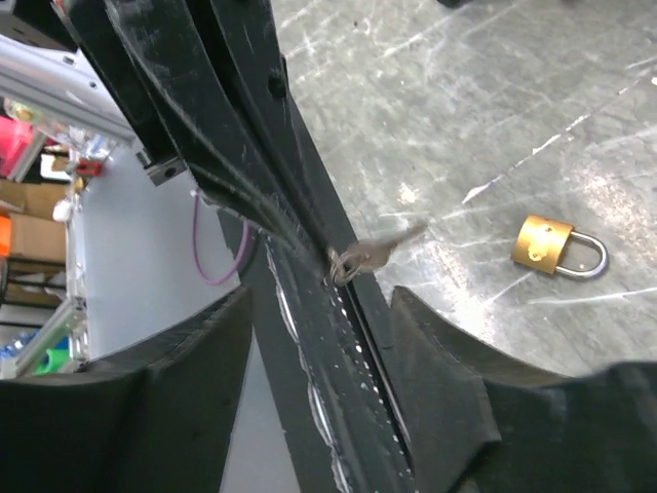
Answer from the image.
Prompt: Does the end effector need a leftward or rightward shift to align with the brass padlock at (544, 236)?
Response: From what I can see, right.

Prompt: Find: distance between gripper tips and the small metal key at (356, 262). Roughly is fine.
Response: The small metal key at (356, 262) is 0.03 meters away.

Prompt: Along the approach vector, what's the offset from the TCP to the brass padlock at (544, 236)? Roughly is fine.
Response: Roughly 0.11 meters.

